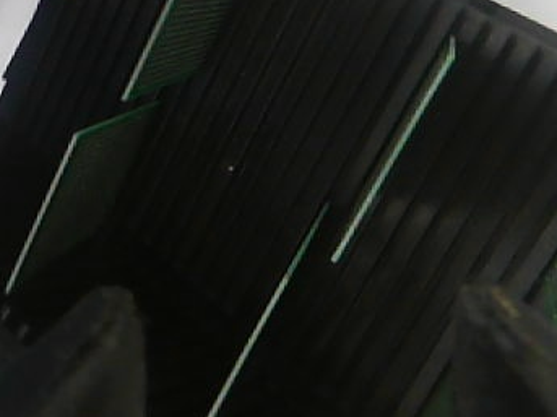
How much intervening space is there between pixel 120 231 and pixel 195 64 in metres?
0.078

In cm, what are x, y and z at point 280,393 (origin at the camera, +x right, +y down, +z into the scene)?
(0.1, 6.6, 28.9)

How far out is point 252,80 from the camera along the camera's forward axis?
296 mm

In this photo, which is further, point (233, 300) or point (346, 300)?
point (233, 300)

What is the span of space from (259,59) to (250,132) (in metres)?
0.027

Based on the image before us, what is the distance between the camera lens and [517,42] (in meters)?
0.249

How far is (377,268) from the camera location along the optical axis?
27.7 centimetres

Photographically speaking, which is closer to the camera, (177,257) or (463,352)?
(463,352)

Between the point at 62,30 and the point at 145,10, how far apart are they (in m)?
0.045

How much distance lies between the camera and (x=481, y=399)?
109 mm

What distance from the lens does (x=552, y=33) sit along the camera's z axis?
0.908 ft

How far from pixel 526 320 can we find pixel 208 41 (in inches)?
8.46

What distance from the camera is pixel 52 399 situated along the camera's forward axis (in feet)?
0.287

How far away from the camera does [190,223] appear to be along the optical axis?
31.3cm

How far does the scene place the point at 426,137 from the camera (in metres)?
0.264

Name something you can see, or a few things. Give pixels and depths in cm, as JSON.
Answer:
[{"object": "black rack", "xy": [301, 125], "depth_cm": 28.7}]

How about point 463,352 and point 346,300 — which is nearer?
point 463,352

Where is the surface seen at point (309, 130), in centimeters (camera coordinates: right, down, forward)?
(1.1, -2.8, 28.6)
